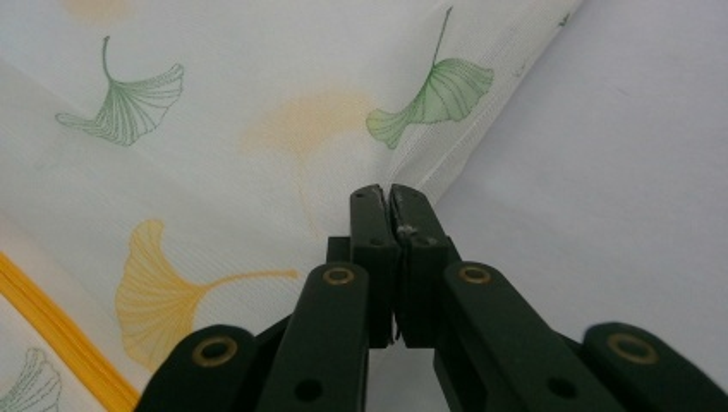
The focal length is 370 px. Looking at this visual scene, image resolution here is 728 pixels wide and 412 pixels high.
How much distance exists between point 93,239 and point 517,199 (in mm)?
155

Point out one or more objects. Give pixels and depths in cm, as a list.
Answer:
- fabric (284, 129): 13.7 cm

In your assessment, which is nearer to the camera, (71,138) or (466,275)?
(466,275)

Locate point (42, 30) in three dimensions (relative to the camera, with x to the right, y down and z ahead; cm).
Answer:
(-15.9, -8.7, 18.3)

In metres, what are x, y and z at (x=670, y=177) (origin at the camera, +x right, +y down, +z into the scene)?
(0.103, -0.009, 0.124)

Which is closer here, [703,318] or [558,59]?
[703,318]

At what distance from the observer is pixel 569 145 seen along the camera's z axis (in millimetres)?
131

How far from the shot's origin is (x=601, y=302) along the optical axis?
0.116m

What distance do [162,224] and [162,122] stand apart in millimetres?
49

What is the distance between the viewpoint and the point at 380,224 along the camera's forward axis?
0.278 ft

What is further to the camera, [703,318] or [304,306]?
[703,318]

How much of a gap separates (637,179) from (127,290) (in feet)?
0.585

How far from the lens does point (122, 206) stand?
0.459 feet

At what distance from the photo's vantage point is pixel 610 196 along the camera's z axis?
0.125 m

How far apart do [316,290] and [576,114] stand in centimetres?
11.9

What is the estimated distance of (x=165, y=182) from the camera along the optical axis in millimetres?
139

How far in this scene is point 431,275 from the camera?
0.251 feet

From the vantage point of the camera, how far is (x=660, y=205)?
0.122 meters
